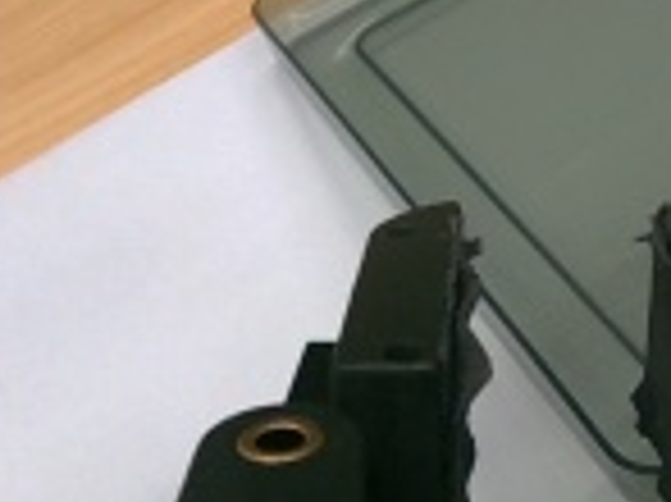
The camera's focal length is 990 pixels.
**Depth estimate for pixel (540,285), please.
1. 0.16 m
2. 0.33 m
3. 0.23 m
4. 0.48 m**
1

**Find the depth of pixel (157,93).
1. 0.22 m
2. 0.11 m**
1

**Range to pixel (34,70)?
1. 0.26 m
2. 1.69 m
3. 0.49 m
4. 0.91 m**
1

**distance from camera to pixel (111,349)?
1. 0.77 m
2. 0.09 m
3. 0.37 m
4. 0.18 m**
4

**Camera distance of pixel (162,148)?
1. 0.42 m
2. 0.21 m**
2

